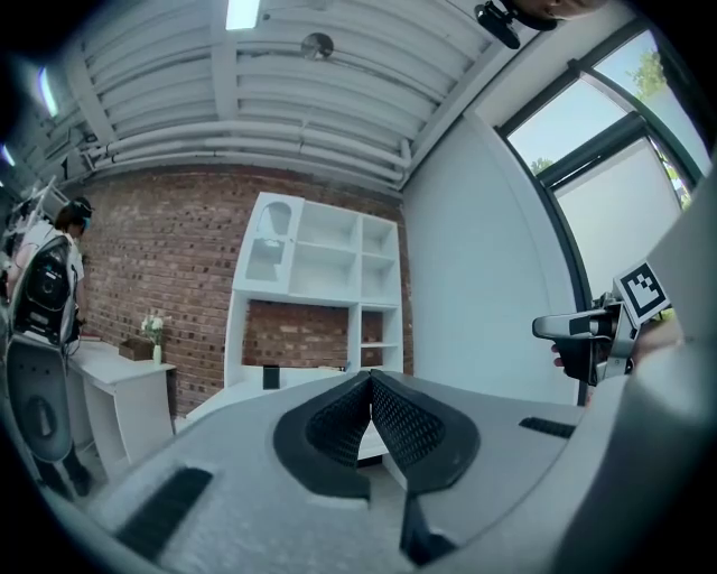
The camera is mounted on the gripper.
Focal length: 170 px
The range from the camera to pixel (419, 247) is 146 cm.
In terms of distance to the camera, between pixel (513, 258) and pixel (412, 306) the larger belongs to pixel (412, 306).
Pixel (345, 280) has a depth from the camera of 124 cm.
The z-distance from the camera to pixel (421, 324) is 132 cm.
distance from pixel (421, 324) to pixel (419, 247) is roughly 68 cm
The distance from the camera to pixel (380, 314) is 133 cm.
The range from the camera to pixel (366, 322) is 127 cm.
